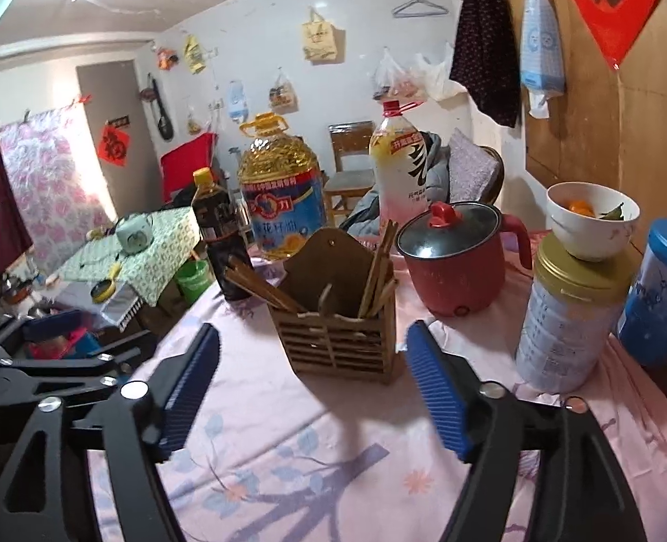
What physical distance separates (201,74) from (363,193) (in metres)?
1.898

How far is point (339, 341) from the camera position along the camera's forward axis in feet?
1.238

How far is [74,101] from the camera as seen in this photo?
1.668 metres

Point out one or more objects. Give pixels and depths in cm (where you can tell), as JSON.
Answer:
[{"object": "blue-capped canister", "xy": [665, 283]}, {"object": "pink flowered tablecloth", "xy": [292, 470], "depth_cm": 31.0}, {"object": "tin", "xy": [570, 327], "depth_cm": 26.6}, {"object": "red lidded pot", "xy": [457, 257], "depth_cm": 39.3}, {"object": "slatted wooden utensil holder", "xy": [338, 339], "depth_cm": 37.6}, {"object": "bowl", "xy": [590, 218]}]

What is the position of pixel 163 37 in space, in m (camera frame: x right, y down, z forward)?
(-1.653, -2.274, 2.128)

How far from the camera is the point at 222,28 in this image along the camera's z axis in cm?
204.1

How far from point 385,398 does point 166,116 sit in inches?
128.09

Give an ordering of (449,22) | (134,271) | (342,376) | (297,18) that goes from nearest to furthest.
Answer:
(342,376) < (134,271) < (449,22) < (297,18)

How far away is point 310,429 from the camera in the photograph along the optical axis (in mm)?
358

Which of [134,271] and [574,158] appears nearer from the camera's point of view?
[574,158]

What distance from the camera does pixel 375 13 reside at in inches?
70.71

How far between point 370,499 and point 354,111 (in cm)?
254.1

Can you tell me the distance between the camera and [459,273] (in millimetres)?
408

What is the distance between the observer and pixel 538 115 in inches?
26.54

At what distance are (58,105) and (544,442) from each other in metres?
2.978

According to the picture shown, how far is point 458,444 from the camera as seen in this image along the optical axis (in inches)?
2.87

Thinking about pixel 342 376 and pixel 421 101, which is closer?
pixel 342 376

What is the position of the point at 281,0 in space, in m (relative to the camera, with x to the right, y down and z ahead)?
(-0.388, -2.186, 1.839)
